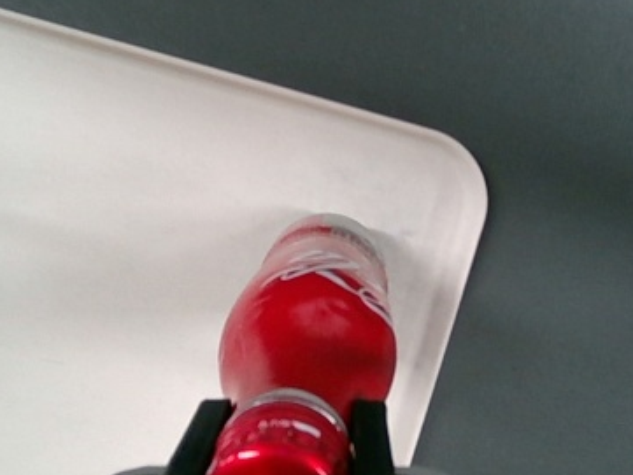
what is distance of point (514, 321) to the camera
I need it in m. Leave out the unit. Answer: 0.340
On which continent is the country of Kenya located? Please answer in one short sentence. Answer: Kenya is located in Africa.
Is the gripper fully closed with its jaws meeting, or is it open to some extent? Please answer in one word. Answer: Open
please estimate depth for the coke bottle at (304, 319)
I need it in m. Leave out the unit. Answer: 0.172
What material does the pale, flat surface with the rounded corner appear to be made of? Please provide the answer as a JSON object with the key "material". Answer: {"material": "plastic"}
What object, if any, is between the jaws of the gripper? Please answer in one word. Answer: Bottle
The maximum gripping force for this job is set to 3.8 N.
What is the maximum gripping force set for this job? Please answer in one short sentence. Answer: The maximum gripping force is set to 3.8 N.
Tell me how far into the scene the cream-pink tray at (16, 260) sits, measured from the camera. I need it in m. Leave out the unit. Answer: 0.336
